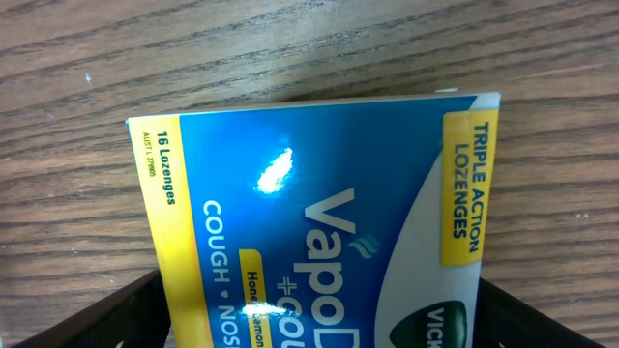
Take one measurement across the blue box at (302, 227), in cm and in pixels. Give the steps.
True size ≈ 7.3 cm
Opposite edges: (153, 234), (484, 220)
Size in pixels = √((484 − 153)² + (234 − 220)²) = 331 px
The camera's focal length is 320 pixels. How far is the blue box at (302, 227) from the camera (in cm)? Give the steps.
Depth = focal length × true size / size in pixels = 320 × 7.3 / 331 = 7.1 cm
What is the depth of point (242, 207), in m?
0.068
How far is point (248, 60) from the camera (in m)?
0.094
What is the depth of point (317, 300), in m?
0.071
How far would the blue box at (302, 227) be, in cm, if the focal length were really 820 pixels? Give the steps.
Depth = focal length × true size / size in pixels = 820 × 7.3 / 331 = 18.1 cm
